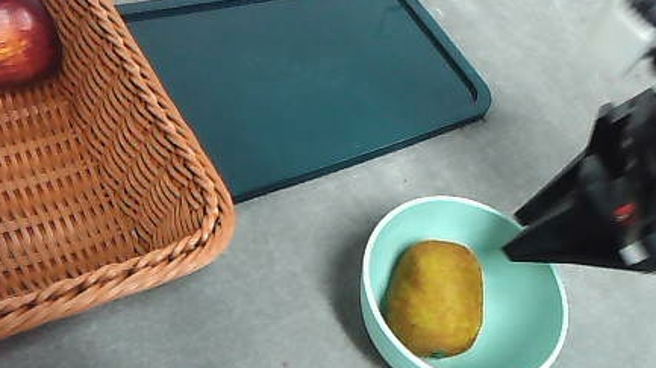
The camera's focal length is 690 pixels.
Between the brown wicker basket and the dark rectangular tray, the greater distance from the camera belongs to the dark rectangular tray.
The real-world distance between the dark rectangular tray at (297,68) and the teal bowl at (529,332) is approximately 25 cm.
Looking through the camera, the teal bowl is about 40 cm away.
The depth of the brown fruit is 37 cm.
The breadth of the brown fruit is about 5 cm.
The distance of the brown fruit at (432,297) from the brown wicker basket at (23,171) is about 23 cm.
